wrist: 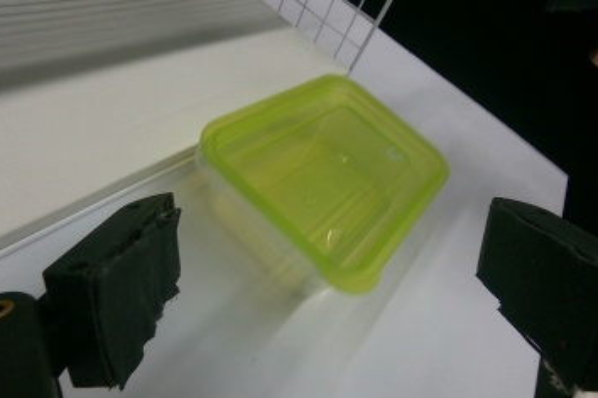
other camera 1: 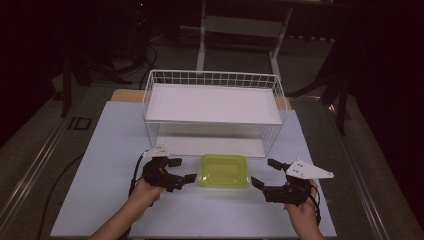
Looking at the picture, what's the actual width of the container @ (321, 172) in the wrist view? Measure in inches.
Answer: 4.3
